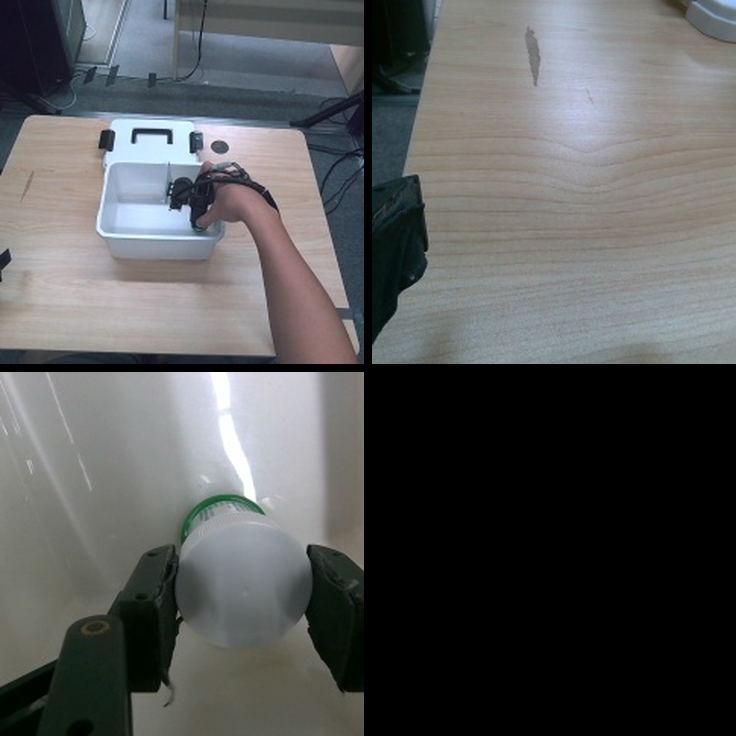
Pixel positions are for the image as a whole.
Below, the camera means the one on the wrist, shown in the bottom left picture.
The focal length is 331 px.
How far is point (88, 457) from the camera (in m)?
0.14
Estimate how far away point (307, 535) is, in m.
0.17
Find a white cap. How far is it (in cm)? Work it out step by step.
Pixel: (238, 600)
Edge pixels: (178, 570), (311, 570)
Size in pixels = 311 - 178 = 133 px
True size ~ 3.6 cm
Depth = focal length * true size / size in pixels = 331 * 3.6 / 133 = 9.0 cm
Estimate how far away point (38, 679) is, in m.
0.07
